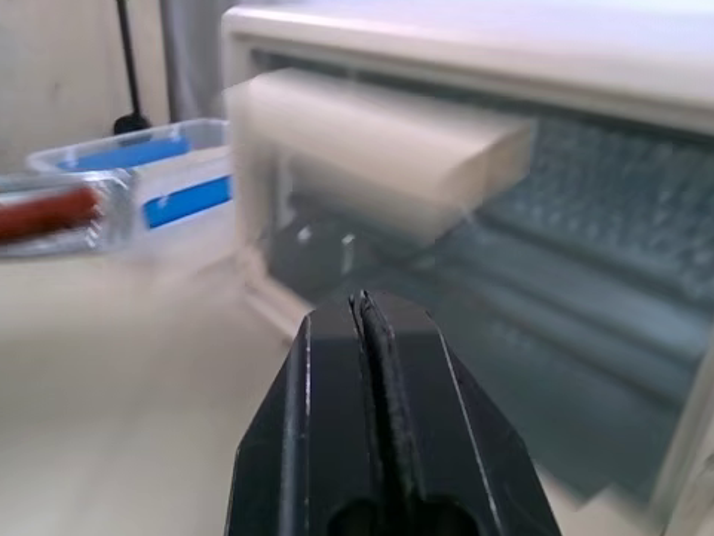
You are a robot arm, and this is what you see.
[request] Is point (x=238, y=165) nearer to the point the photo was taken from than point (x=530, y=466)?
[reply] Nope.
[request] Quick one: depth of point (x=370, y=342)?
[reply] Somewhere near 77 millimeters.
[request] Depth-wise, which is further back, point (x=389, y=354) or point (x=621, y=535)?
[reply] That's point (x=621, y=535).
